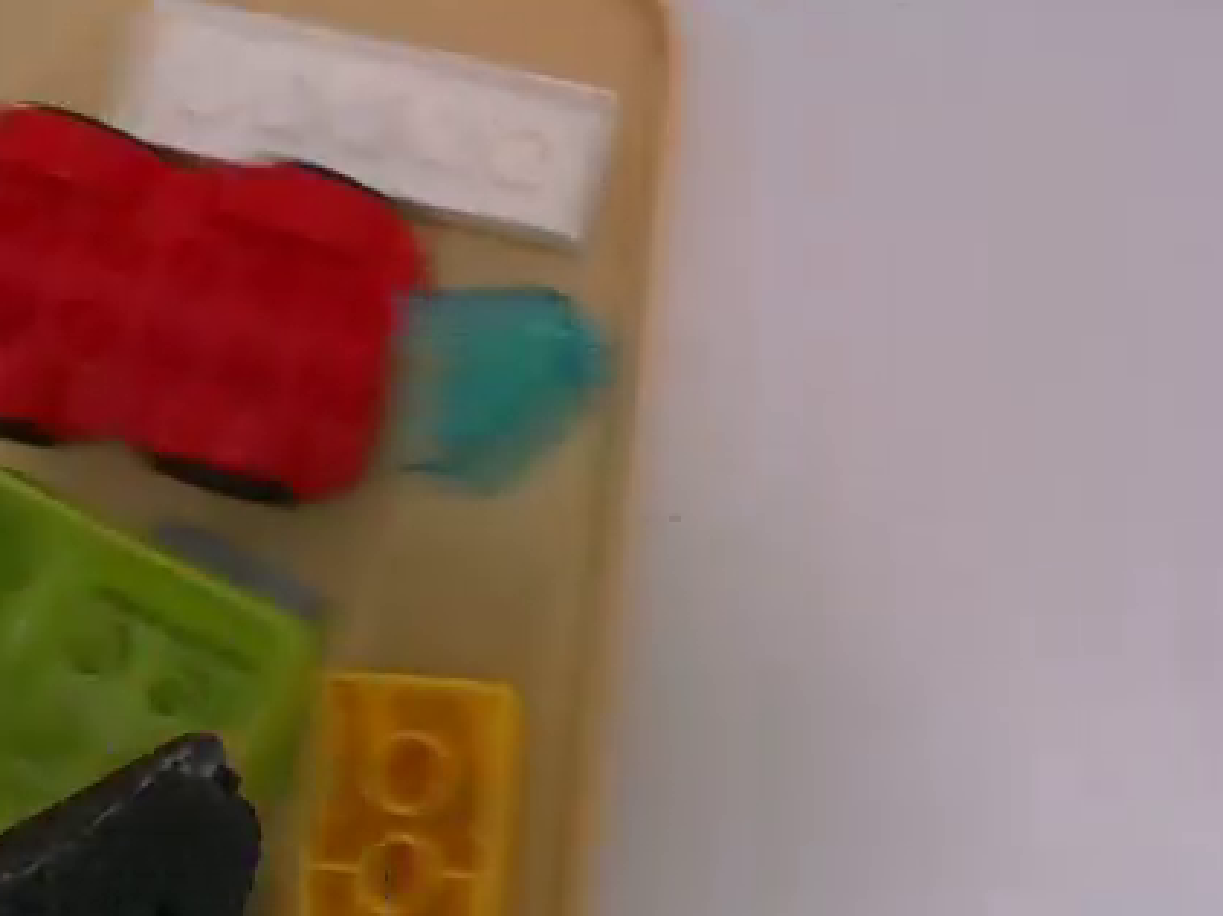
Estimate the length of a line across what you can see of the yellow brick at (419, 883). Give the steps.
True size: about 3.4 cm
Endpoints: (303, 868), (504, 894)
Size in pixels = sqrt((504 - 303)^2 + (894 - 868)^2) = 203 px
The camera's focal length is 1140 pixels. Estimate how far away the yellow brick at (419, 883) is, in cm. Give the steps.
Distance = focal length * true size / size in pixels = 1140 * 3.4 / 203 = 19.1 cm
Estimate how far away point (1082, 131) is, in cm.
24.4
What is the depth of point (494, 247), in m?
0.228
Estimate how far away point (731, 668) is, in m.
0.219
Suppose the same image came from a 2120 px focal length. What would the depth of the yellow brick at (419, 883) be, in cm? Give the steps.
Distance = focal length * true size / size in pixels = 2120 * 3.4 / 203 = 35.5 cm
